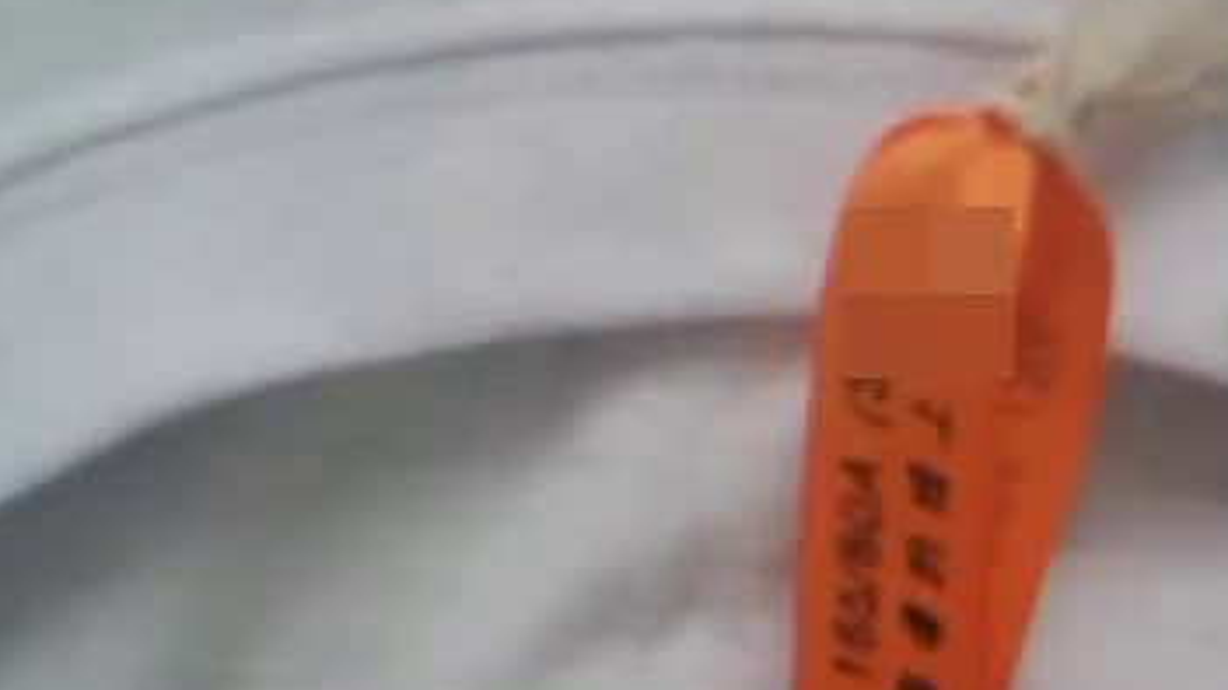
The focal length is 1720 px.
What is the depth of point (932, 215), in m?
0.101
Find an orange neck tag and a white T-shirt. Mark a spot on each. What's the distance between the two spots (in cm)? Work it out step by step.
Orange neck tag: pixel (970, 278), depth ≈ 10.2 cm
White T-shirt: pixel (278, 162), depth ≈ 11.2 cm
Offset across the image ≈ 4.5 cm
Depth offset = 11.2 - 10.2 = 1.0 cm
Straight-line distance = √(offset across the image² + depth offset²) = √(4.5² + 1.0²) = 4.6 cm
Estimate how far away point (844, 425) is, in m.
0.107
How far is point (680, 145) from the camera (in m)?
0.112
